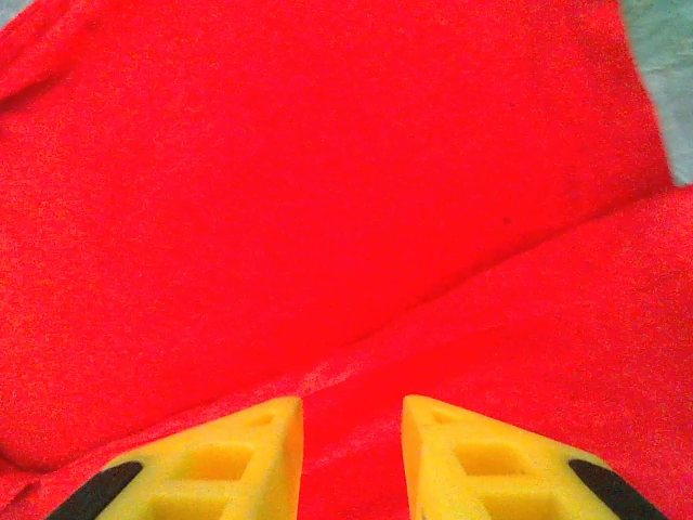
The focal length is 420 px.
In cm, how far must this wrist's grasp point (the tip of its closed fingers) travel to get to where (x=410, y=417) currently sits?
1.7

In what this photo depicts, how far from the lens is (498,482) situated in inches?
2.28

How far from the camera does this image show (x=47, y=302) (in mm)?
273

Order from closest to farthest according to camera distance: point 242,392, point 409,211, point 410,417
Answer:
point 410,417 → point 409,211 → point 242,392

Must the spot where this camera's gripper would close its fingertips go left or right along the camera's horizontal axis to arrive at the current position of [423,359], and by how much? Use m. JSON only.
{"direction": "right", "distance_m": 0.030}

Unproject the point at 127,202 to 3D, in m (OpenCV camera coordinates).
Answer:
(-0.128, -0.031, 0.241)

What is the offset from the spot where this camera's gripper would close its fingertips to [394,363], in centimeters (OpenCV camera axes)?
(1.8, 1.0, 8.7)

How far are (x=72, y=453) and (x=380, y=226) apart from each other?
0.248 metres

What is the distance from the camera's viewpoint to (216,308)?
216 mm

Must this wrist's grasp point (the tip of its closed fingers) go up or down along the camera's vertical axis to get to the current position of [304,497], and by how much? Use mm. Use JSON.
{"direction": "down", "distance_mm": 77}

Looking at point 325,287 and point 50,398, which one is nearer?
point 325,287

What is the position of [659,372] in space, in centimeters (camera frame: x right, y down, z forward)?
(10.5, 3.9, 14.2)

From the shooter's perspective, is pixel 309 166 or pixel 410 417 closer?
pixel 410 417

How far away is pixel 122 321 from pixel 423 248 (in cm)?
18.2

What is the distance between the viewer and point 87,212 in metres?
0.255

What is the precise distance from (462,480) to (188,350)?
194 mm

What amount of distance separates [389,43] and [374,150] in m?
0.044

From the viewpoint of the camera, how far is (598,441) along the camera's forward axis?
0.490 feet

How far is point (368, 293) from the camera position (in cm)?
18.4

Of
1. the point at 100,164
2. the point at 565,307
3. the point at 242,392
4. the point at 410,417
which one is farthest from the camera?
the point at 100,164

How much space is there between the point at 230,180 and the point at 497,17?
138 mm

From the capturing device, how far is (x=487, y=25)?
16.1 centimetres

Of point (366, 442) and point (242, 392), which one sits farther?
point (242, 392)

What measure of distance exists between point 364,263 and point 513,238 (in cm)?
6.2

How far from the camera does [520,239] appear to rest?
159 mm

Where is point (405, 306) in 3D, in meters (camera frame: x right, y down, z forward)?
(0.023, 0.021, 0.178)

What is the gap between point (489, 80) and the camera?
0.530ft
